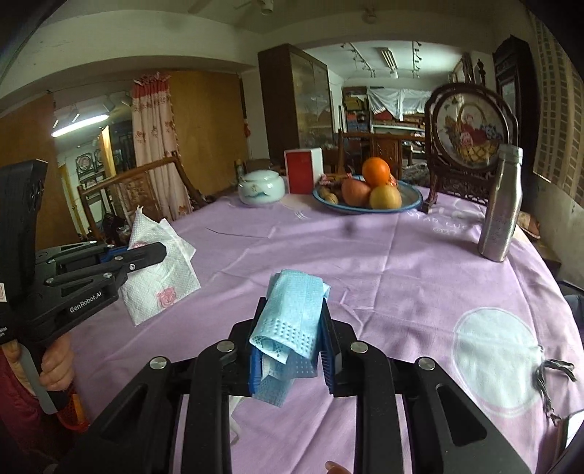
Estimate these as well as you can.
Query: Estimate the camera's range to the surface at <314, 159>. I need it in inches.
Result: About 24.7 inches.
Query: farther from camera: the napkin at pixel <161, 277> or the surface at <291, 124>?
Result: The surface at <291, 124>.
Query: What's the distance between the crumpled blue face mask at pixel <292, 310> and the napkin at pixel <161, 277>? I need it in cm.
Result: About 13.2 centimeters.
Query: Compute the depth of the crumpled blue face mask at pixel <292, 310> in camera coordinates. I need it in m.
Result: About 0.103 meters.
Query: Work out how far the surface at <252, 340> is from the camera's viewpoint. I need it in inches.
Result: About 3.4 inches.
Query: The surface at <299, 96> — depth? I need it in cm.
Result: About 211.7 centimeters.
